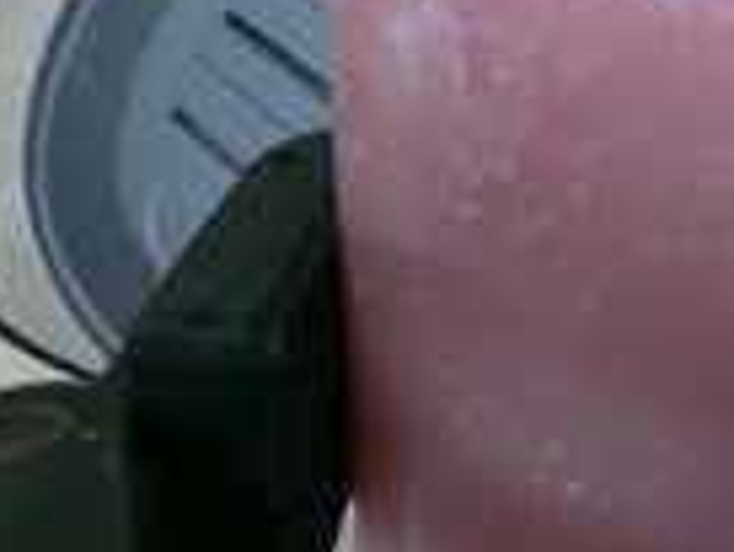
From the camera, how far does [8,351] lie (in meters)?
0.23

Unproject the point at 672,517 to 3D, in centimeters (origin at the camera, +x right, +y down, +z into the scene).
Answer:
(2.1, 1.6, 7.9)

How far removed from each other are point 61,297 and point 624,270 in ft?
0.38

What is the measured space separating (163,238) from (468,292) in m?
0.11

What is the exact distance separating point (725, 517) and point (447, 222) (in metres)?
0.03

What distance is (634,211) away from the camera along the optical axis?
0.07 m

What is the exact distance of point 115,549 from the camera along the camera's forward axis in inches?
2.53

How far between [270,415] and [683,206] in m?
0.03

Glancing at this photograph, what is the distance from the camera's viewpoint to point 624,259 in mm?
74

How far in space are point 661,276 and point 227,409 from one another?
28 millimetres

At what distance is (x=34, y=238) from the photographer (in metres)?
0.17

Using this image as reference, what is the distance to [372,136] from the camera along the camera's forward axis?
3.03 inches

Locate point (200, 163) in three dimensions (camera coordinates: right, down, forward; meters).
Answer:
(-0.023, -0.017, 0.175)

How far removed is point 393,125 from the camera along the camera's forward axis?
7.6cm

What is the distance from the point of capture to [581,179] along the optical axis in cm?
7.3

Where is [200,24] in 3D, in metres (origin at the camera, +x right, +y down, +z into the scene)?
(-0.023, -0.036, 0.172)

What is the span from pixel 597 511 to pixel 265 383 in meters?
0.03

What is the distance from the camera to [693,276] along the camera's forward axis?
0.07 meters

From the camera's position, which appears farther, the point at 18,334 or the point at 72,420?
the point at 18,334
